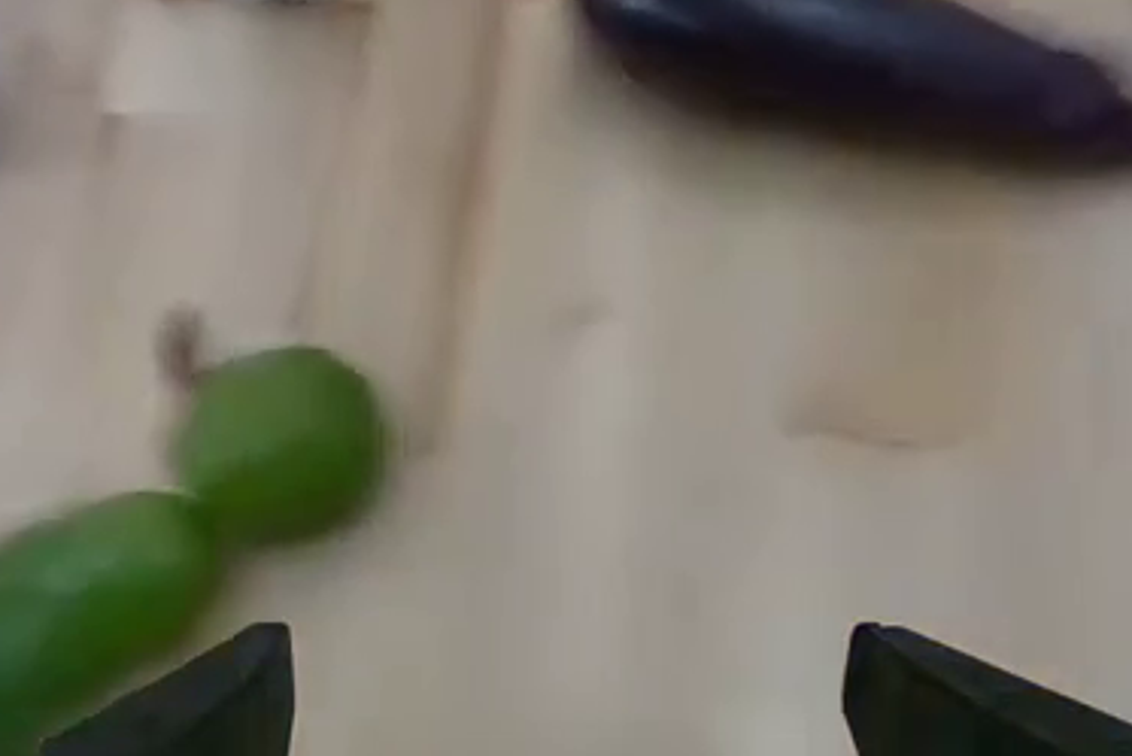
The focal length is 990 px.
Question: To pick up the green round fruit @ <283, 432>, how wide is it across?
Answer: 2.0 in.

Question: Estimate the distance between the camera and the green round fruit @ <283, 432>.
Answer: 8.9 in.

